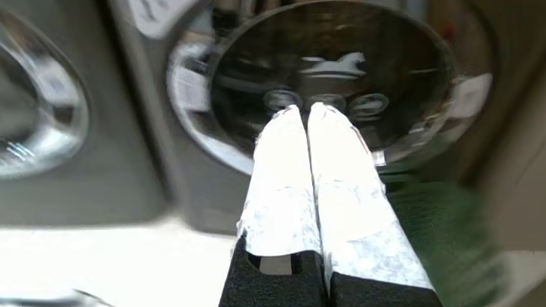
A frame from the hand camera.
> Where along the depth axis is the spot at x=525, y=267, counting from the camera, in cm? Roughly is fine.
129
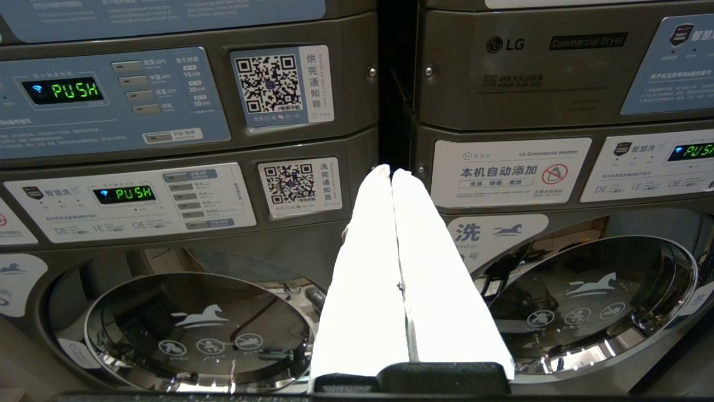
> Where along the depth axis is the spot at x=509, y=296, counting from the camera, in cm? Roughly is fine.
67
